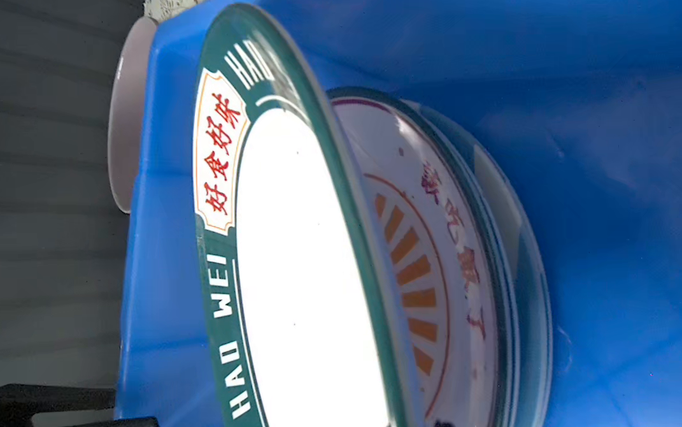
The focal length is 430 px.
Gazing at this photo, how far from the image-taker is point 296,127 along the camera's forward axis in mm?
133

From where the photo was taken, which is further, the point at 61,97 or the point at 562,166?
the point at 61,97

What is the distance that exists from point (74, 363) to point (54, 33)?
412mm

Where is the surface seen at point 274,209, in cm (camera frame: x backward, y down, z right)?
(-17.8, -0.2, -2.5)

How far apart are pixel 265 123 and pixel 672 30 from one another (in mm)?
131

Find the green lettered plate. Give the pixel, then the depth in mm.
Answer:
[297,294], 173 mm

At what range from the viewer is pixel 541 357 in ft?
0.471

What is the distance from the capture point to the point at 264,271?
196mm

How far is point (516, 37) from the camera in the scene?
0.135 m

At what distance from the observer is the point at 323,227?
14.1cm

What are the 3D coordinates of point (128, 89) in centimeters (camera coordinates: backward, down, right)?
(-45.4, -11.2, -19.6)

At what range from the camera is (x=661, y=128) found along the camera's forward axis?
5.08 inches

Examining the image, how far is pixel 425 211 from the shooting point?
0.133 metres

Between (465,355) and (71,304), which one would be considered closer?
(465,355)

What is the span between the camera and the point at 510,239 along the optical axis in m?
0.144

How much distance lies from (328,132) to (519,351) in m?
0.100

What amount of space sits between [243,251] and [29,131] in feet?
1.818

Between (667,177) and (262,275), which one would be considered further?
(262,275)

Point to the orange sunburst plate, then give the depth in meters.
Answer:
(429, 261), 0.128 meters
